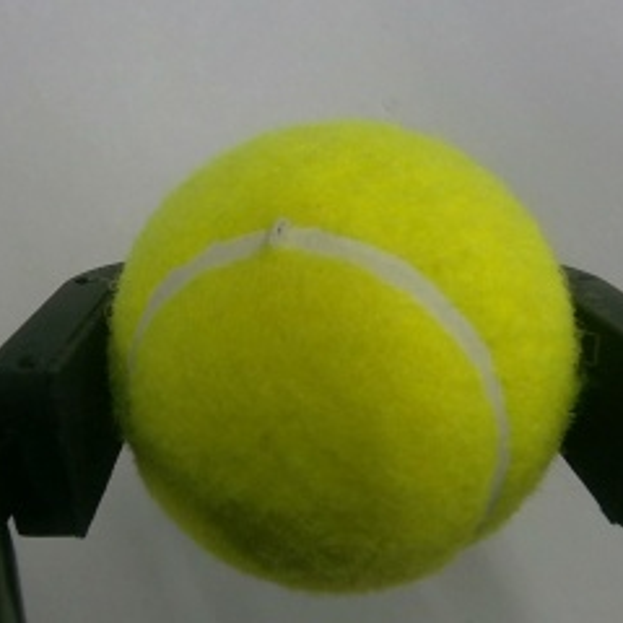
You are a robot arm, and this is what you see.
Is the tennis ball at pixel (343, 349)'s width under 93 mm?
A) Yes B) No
A

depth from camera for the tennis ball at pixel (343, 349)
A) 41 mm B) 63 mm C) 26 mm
B

